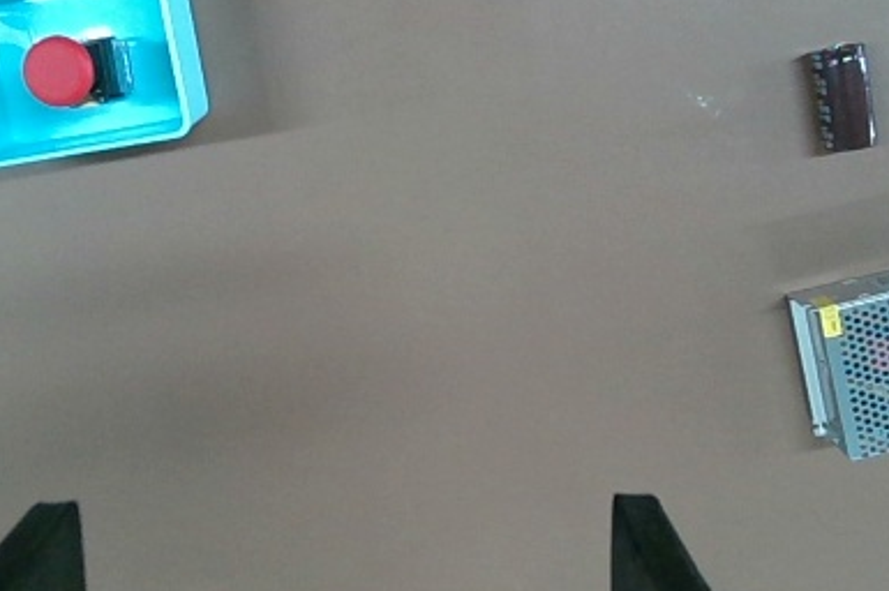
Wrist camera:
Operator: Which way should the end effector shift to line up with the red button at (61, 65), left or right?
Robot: Left.
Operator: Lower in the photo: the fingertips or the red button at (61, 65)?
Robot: The fingertips.
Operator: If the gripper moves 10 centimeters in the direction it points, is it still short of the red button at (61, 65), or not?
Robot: Yep.
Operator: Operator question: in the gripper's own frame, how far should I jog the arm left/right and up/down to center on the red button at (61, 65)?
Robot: 17.7 centimeters left and 9.6 centimeters up.
